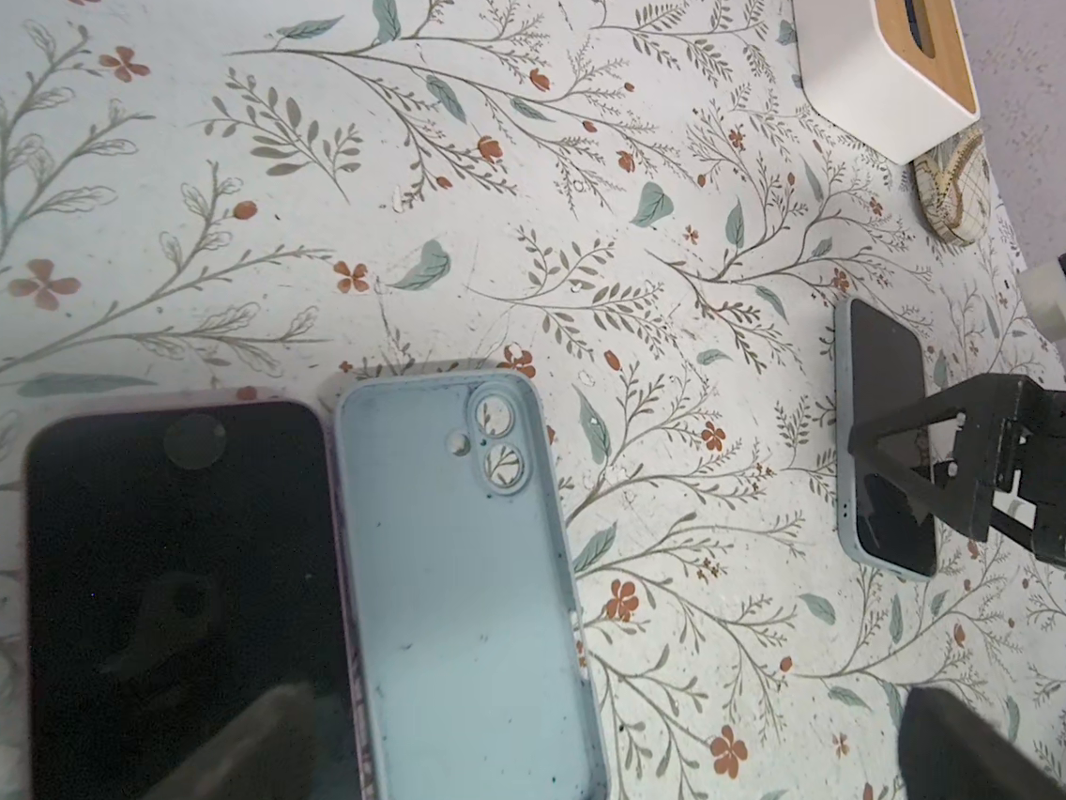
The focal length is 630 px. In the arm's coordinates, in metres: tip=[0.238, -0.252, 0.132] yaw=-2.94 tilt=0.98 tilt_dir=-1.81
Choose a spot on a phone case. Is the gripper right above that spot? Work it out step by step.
Phone case: at (477, 690)
Spot straight below the gripper: (372, 684)
Gap right in the image: about 0.034 m
Gap up in the image: about -0.003 m
Image right, in the arm's axes = (cos(yaw), sin(yaw)) = (cos(-2.94), sin(-2.94)) = (-0.980, -0.200)
Image up, in the arm's axes = (-sin(yaw), cos(yaw)) = (0.200, -0.980)
Move = gap right * image right + gap up * image up = 0.034 * (-0.980, -0.200) + (-0.003) * (0.200, -0.980) = (-0.034, -0.004) m
Goal = tip + move = (0.238, -0.252) + (-0.034, -0.004) = (0.204, -0.256) m
Distance to move = sqrt((-0.034)^2 + (-0.004)^2) = 0.034 m
Lined up (within 0.02 m)? 0.034 >= 0.02, so no
